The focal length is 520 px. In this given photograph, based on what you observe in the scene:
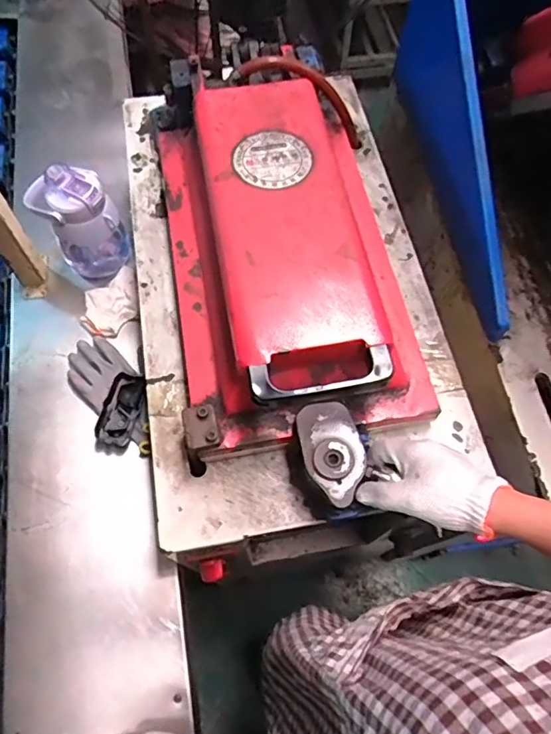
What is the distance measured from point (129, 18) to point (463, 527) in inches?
64.50

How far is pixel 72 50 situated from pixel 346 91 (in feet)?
2.140

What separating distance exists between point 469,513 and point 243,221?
40.1 cm

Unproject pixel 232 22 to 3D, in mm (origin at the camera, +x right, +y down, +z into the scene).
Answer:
(-122, -970, 1474)

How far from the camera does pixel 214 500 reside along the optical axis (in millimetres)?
606

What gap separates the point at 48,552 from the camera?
72.4 cm

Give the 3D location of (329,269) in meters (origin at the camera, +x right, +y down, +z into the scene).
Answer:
(0.061, -0.109, 0.588)

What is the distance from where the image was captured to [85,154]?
106.8cm

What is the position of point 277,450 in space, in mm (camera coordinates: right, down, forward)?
(2, 101, 631)

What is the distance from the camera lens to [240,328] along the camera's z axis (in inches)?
21.67

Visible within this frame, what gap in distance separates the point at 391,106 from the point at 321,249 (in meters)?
0.570

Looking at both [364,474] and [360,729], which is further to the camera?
[364,474]

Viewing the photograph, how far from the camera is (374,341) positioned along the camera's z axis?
1.803 feet

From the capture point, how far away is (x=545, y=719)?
24.7 centimetres

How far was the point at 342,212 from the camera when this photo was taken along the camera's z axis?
634 mm

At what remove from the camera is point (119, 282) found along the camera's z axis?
0.902m

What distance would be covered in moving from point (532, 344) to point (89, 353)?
25.78 inches

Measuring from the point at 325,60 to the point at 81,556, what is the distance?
2.518m

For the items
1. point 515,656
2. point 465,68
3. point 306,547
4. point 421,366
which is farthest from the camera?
point 306,547

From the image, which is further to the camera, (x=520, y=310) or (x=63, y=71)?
(x=63, y=71)

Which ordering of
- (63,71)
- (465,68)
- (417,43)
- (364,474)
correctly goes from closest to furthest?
(364,474) < (465,68) < (417,43) < (63,71)

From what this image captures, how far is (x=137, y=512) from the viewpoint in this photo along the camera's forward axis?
0.755 metres
